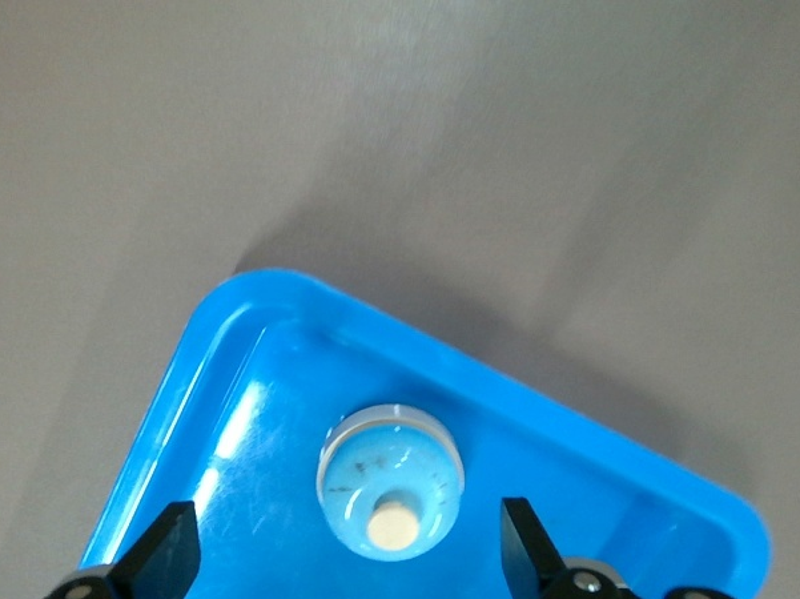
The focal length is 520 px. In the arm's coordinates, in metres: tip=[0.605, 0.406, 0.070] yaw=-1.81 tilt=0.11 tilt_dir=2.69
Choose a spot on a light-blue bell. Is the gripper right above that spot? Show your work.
Light-blue bell: at (390, 478)
Going straight down, the gripper lands at: (356, 447)
Offset right in the image ≈ 0.014 m
Offset up in the image ≈ -0.010 m
Image right, in the arm's axes = (cos(yaw), sin(yaw)) = (cos(-1.81), sin(-1.81)) = (-0.237, -0.972)
Image up, in the arm's axes = (-sin(yaw), cos(yaw)) = (0.972, -0.237)
Move = offset right × image right + offset up × image up = 0.014 × (-0.237, -0.972) + (-0.010) × (0.972, -0.237) = (-0.013, -0.011) m
Target = tip + move = (0.605, 0.406) + (-0.013, -0.011) = (0.592, 0.395) m
Distance to move = √((-0.013)² + (-0.011)²) = 0.017 m
Lined up (within 0.02 m)? 0.017 < 0.02, so yes
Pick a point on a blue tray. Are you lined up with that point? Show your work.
Blue tray: at (167, 414)
Going straight down, the gripper lands at: (356, 447)
Offset right in the image ≈ -0.070 m
Offset up in the image ≈ 0.018 m
Image right, in the arm's axes = (cos(yaw), sin(yaw)) = (cos(-1.81), sin(-1.81)) = (-0.237, -0.972)
Image up, in the arm's axes = (-sin(yaw), cos(yaw)) = (0.972, -0.237)
Move = offset right × image right + offset up × image up = -0.070 × (-0.237, -0.972) + 0.018 × (0.972, -0.237) = (0.034, 0.064) m
Target = tip + move = (0.605, 0.406) + (0.034, 0.064) = (0.639, 0.470) m
Distance to move = √(0.034² + 0.064²) = 0.072 m
Lined up (within 0.02 m)? 0.072 ≥ 0.02, so no
